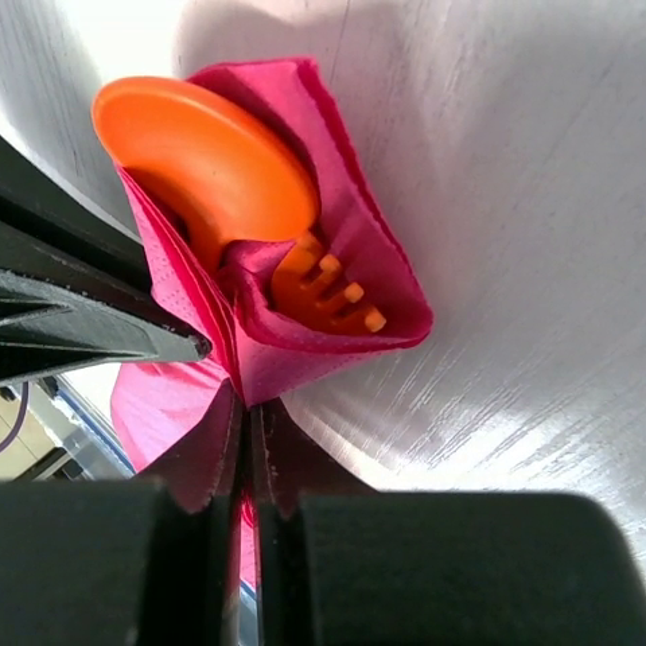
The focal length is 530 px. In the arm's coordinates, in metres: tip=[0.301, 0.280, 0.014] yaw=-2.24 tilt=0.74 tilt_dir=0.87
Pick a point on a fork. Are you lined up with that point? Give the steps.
Fork: at (339, 290)
Where the gripper would land, going straight down: (270, 372)
Error right in the picture ≈ 0.025 m
Error up in the picture ≈ 0.058 m
Picture right, in the arm's axes = (cos(yaw), sin(yaw)) = (cos(-2.24), sin(-2.24)) = (-0.620, -0.784)
Picture up, in the arm's axes = (-sin(yaw), cos(yaw)) = (0.784, -0.620)
Move = error right × picture right + error up × picture up = 0.025 × (-0.620, -0.784) + 0.058 × (0.784, -0.620) = (0.030, -0.056) m
Goal = tip + move = (0.301, 0.280) + (0.030, -0.056) = (0.331, 0.224) m
Distance to move = √(0.030² + (-0.056)²) = 0.064 m
Lined up (within 0.02 m)? 0.064 ≥ 0.02, so no
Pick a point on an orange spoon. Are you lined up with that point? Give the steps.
Orange spoon: at (205, 148)
Where the gripper would land, going straight down: (270, 372)
Error right in the picture ≈ 0.001 m
Error up in the picture ≈ 0.081 m
Picture right, in the arm's axes = (cos(yaw), sin(yaw)) = (cos(-2.24), sin(-2.24)) = (-0.620, -0.784)
Picture up, in the arm's axes = (-sin(yaw), cos(yaw)) = (0.784, -0.620)
Move = error right × picture right + error up × picture up = 0.001 × (-0.620, -0.784) + 0.081 × (0.784, -0.620) = (0.063, -0.051) m
Goal = tip + move = (0.301, 0.280) + (0.063, -0.051) = (0.364, 0.229) m
Distance to move = √(0.063² + (-0.051)²) = 0.081 m
Lined up (within 0.02 m)? 0.081 ≥ 0.02, so no
